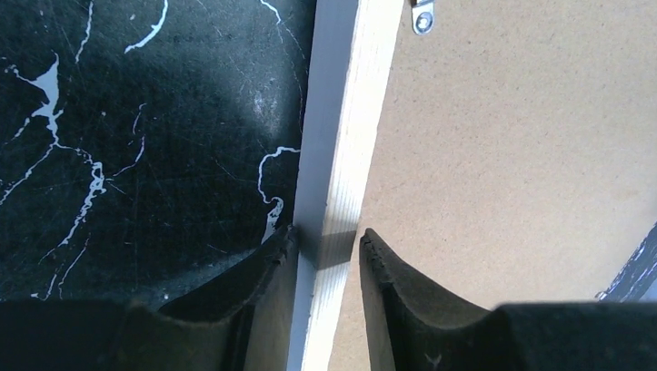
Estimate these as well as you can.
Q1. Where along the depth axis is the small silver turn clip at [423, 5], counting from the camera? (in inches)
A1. 4.6 in

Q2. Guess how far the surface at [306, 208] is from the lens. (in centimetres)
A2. 13.6 cm

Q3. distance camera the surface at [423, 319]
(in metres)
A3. 0.060 m

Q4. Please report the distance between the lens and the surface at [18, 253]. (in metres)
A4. 0.105 m

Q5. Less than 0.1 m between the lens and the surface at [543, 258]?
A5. no

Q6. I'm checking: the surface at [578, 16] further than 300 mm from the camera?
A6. no

